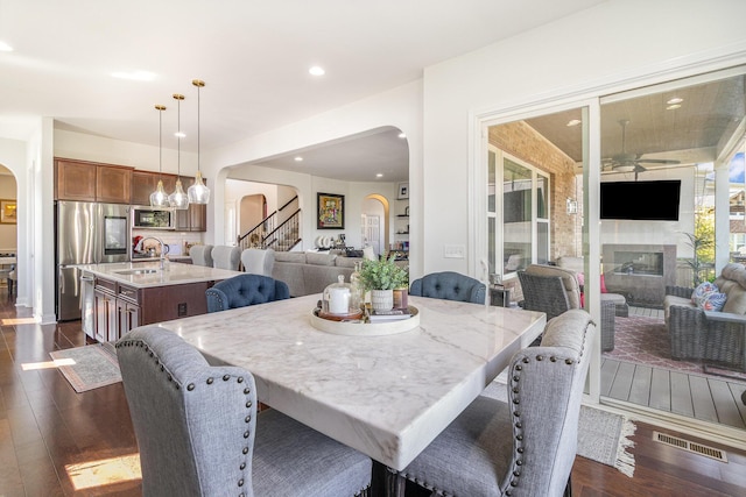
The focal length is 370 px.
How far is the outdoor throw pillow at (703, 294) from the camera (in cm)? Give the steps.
Edges: (691, 302), (714, 283)
Real size ≈ 19.1 cm
Size in the image = √((714 - 691)² + (302 - 283)²) = 30 px
Depth = focal length · real size / size in the image = 370 · 19.1 / 30 = 235.6 cm
